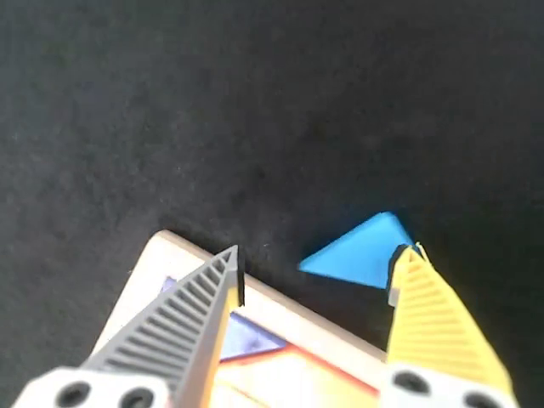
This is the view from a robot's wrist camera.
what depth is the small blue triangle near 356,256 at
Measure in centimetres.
14
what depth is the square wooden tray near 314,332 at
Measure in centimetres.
14
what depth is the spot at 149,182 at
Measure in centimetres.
14
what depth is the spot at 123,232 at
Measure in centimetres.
14
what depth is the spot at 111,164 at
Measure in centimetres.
14
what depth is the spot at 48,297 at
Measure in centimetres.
15
